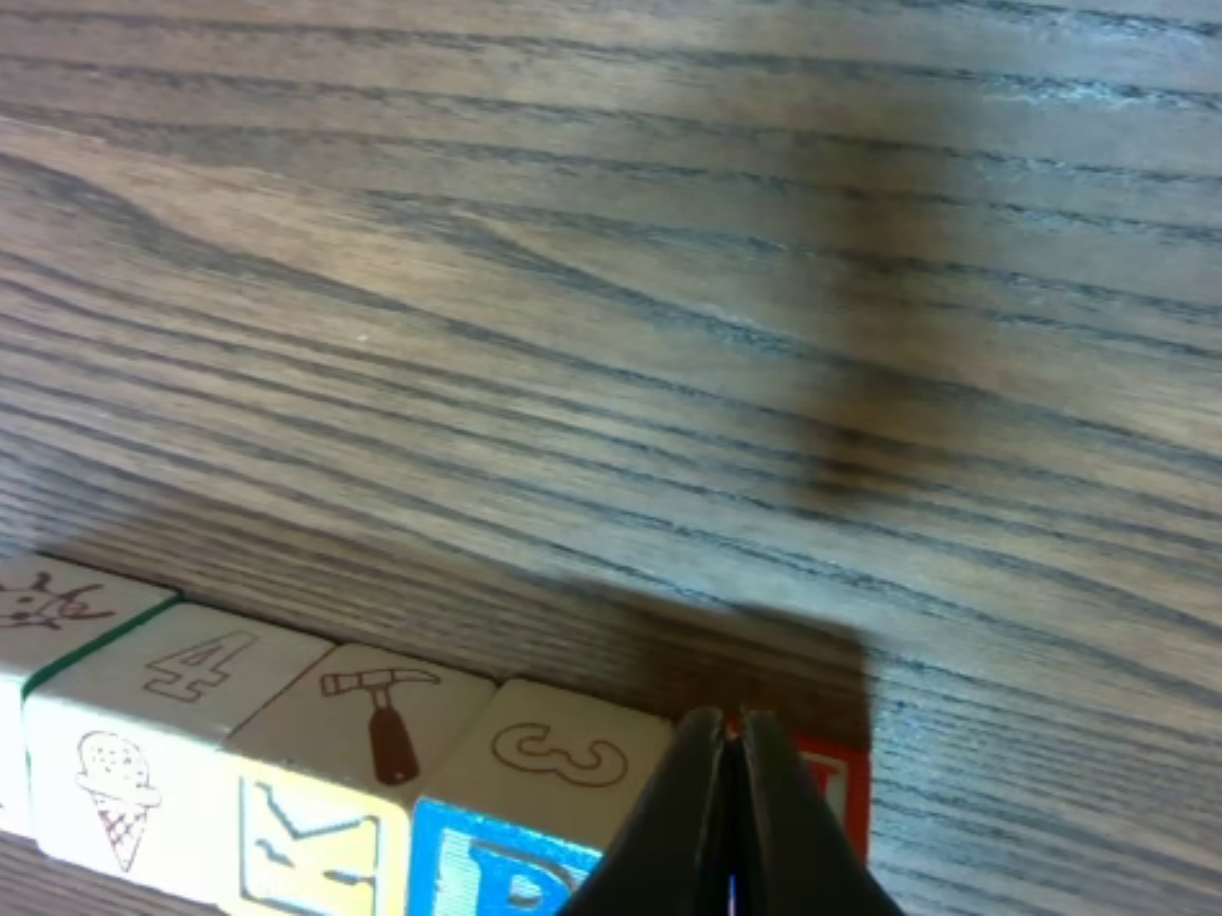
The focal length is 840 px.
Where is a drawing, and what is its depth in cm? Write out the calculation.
Position in the image: (114, 775)
Edge pixels: (91, 734), (143, 832)
Size in pixels = sqrt((143 - 91)**2 + (832 - 734)**2) = 111 px
Actual size ~ 1.6 cm
Depth = focal length * actual size / size in pixels = 840 * 1.6 / 111 = 12.1 cm
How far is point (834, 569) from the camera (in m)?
0.123
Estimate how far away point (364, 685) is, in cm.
13.2
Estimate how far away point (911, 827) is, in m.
0.133
